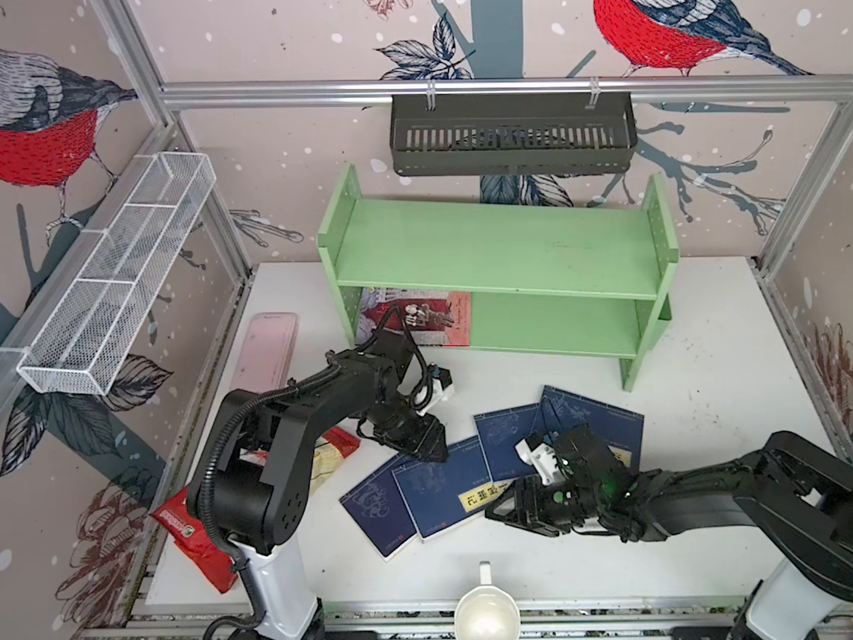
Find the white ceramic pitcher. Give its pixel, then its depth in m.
(487, 618), 0.766 m
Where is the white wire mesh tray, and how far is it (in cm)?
(97, 312), 74.4 cm
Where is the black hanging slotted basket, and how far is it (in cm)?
(432, 133), 95.3 cm
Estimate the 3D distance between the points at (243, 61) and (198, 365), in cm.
59.1
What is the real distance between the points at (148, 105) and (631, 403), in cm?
98.7
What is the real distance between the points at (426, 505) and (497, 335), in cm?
29.6
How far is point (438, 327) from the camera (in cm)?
95.2
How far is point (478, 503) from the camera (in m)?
0.869
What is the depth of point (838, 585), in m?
0.464
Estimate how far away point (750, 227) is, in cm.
120.2
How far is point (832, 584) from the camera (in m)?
0.467
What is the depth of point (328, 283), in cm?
84.1
